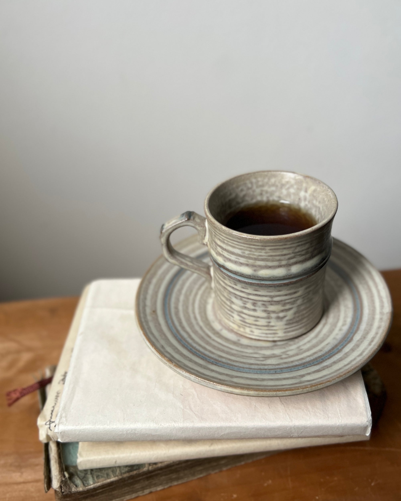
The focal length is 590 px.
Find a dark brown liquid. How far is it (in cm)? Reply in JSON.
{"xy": [270, 219], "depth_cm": 37.5}
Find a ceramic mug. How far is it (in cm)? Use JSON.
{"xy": [258, 261], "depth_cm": 31.9}
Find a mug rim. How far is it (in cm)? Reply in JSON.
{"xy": [270, 236], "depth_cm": 30.8}
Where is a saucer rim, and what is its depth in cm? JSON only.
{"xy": [265, 391], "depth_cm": 31.1}
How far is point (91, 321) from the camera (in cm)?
40.6
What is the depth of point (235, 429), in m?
0.33
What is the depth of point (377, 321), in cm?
35.5
